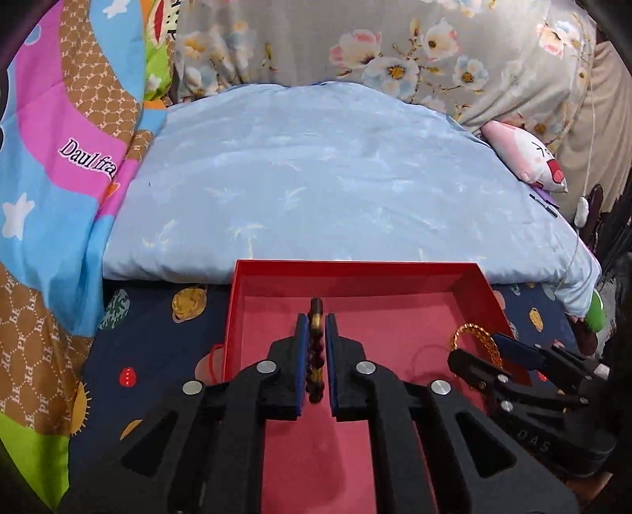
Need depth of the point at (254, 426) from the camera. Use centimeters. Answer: 5.1 centimeters
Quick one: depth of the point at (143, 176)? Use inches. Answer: 10.4 inches
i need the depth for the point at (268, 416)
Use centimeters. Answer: 6.5 centimeters
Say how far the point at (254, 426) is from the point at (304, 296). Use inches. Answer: 6.6 inches
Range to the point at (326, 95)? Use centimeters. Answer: 69.4 centimeters
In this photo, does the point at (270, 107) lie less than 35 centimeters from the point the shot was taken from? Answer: Nope
